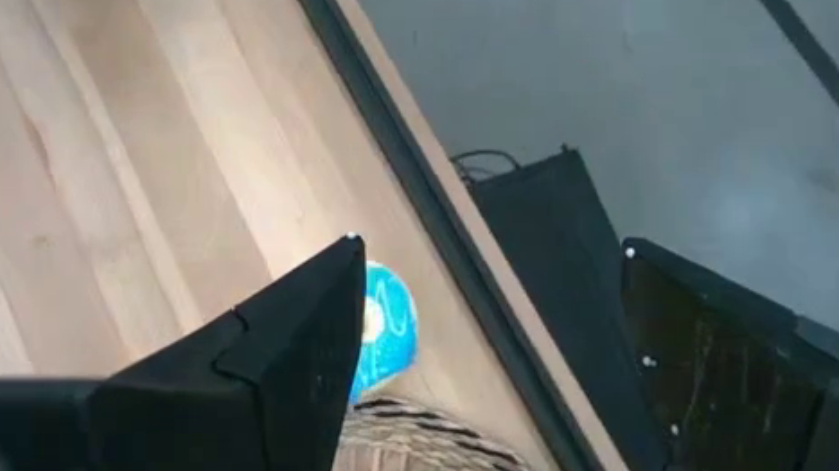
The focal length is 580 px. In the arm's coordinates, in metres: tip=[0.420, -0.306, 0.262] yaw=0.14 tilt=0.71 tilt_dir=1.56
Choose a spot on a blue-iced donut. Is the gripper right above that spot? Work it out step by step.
Blue-iced donut: at (381, 329)
Where the gripper would land: (397, 349)
Error right in the image ≈ -0.009 m
Error up in the image ≈ 0.011 m
Image right, in the arm's axes = (cos(yaw), sin(yaw)) = (cos(0.14), sin(0.14)) = (0.990, 0.140)
Image up, in the arm's axes = (-sin(yaw), cos(yaw)) = (-0.140, 0.990)
Move = error right × image right + error up × image up = -0.009 × (0.990, 0.140) + 0.011 × (-0.140, 0.990) = (-0.010, 0.010) m
Goal = tip + move = (0.420, -0.306) + (-0.010, 0.010) = (0.410, -0.296) m
Distance to move = √((-0.010)² + 0.010²) = 0.014 m
Lined up (within 0.02 m)? 0.014 < 0.02, so yes
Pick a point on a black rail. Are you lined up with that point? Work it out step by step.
Black rail: at (396, 128)
Where the gripper would land: (397, 349)
Error right in the image ≈ -0.004 m
Error up in the image ≈ 0.146 m
Image right, in the arm's axes = (cos(yaw), sin(yaw)) = (cos(0.14), sin(0.14)) = (0.990, 0.140)
Image up, in the arm's axes = (-sin(yaw), cos(yaw)) = (-0.140, 0.990)
Move = error right × image right + error up × image up = -0.004 × (0.990, 0.140) + 0.146 × (-0.140, 0.990) = (-0.024, 0.144) m
Goal = tip + move = (0.420, -0.306) + (-0.024, 0.144) = (0.396, -0.162) m
Distance to move = √((-0.024)² + 0.144²) = 0.146 m
Lined up (within 0.02 m)? 0.146 ≥ 0.02, so no
